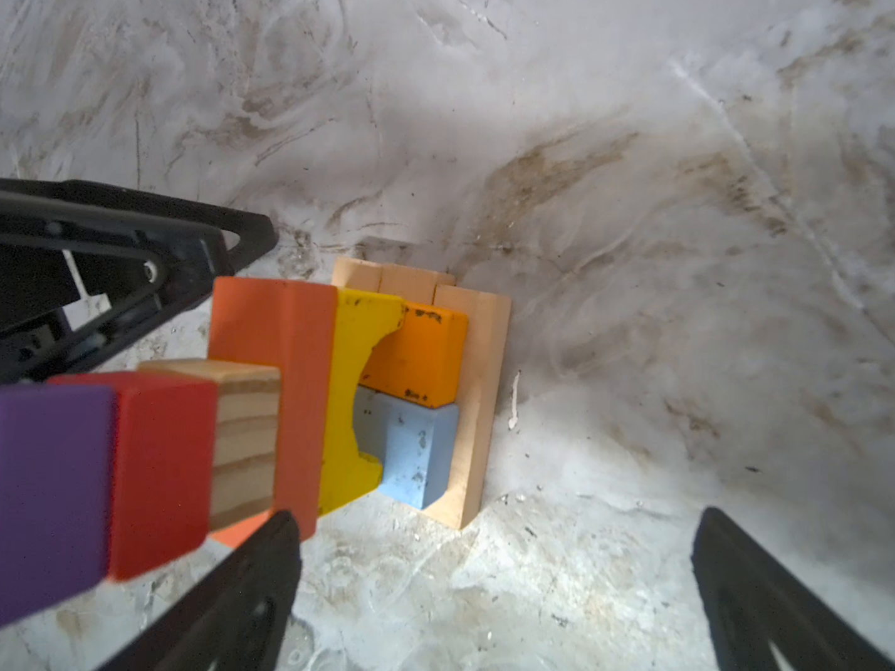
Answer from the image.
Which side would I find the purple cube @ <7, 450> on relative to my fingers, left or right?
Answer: Left
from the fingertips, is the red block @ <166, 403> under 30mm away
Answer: Nope
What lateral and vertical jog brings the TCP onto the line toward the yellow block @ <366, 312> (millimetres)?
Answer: Left by 35mm, then up by 30mm
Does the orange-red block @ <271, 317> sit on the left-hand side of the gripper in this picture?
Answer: Yep
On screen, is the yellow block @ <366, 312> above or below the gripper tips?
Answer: Above
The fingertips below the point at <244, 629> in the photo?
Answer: Nope
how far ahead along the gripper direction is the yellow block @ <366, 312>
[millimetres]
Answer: 43mm
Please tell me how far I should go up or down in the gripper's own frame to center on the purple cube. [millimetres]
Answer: Up by 43mm
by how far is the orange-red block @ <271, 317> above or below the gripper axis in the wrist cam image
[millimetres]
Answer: Up by 39mm
